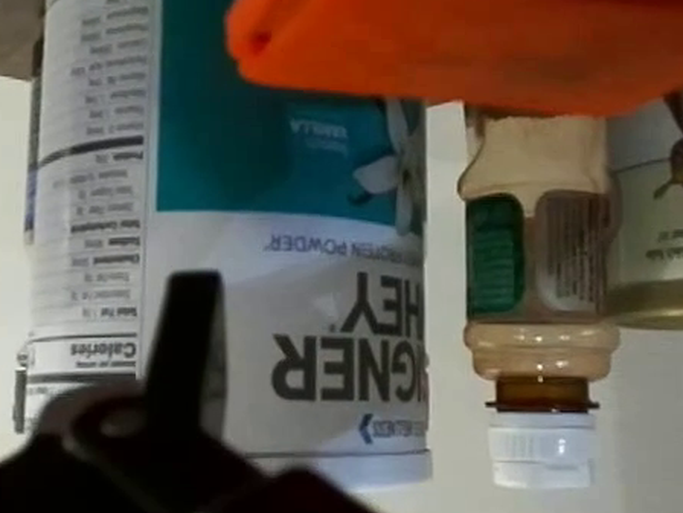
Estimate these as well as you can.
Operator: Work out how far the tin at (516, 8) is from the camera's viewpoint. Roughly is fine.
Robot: 12 cm
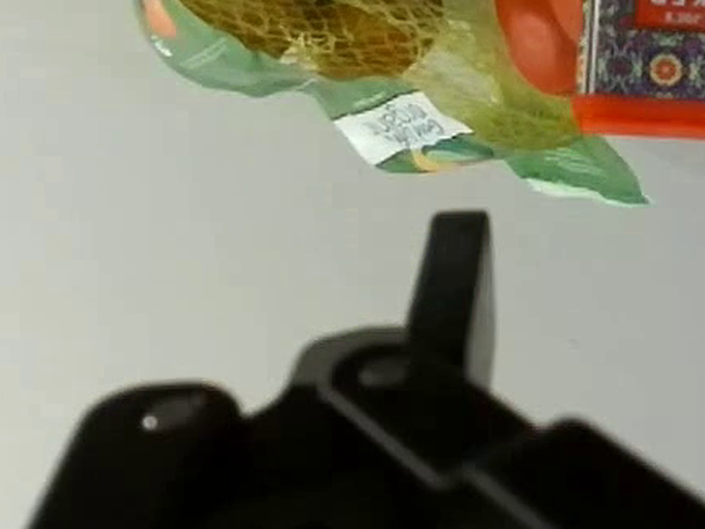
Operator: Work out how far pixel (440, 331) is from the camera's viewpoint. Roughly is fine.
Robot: 13 cm
